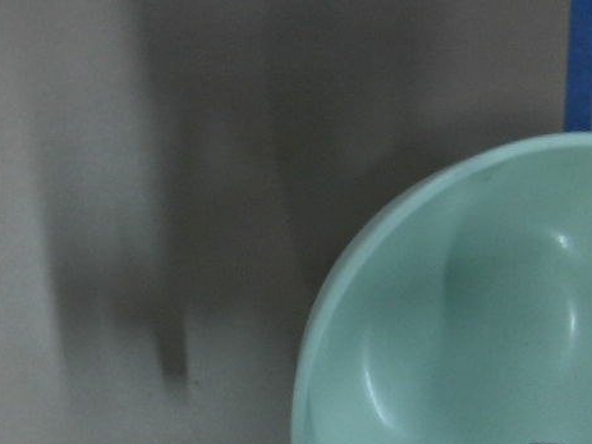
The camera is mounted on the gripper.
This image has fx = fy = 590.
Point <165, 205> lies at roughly 17.8 cm from the camera.
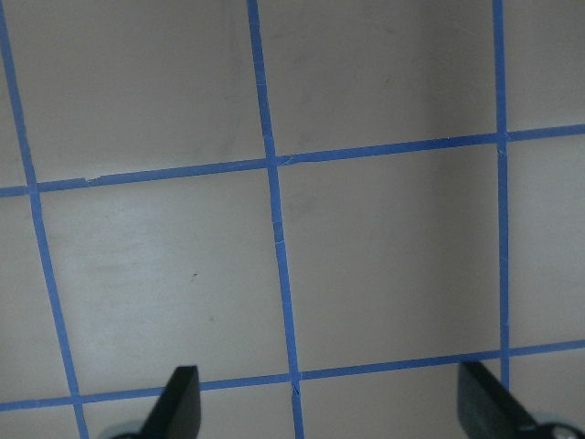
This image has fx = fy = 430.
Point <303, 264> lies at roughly 45.5 cm from the camera.
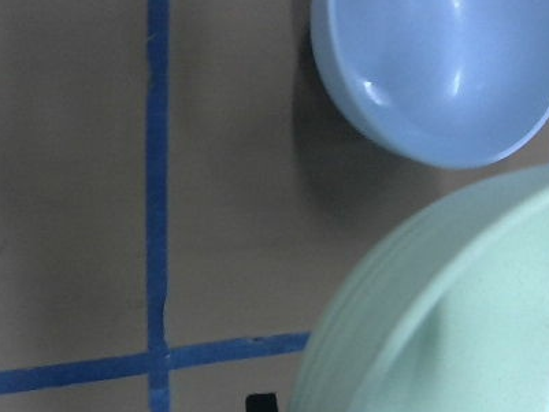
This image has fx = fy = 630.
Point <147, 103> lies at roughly 28.3 cm from the camera.
